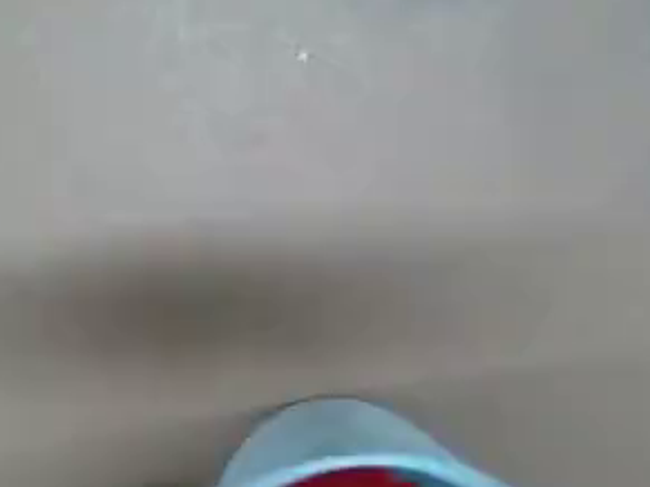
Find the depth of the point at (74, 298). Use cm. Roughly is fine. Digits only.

21

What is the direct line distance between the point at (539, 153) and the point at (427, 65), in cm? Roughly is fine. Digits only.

4

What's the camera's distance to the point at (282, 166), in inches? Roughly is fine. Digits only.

9

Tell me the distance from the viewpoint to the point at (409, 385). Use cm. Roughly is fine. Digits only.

22

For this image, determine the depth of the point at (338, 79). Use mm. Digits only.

218

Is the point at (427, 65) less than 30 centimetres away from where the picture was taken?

Yes

